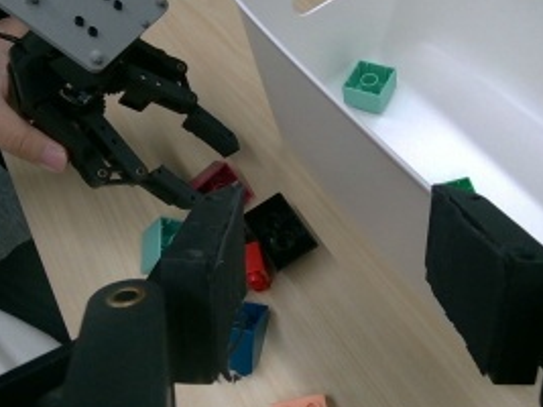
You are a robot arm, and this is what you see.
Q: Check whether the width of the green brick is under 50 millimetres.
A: yep
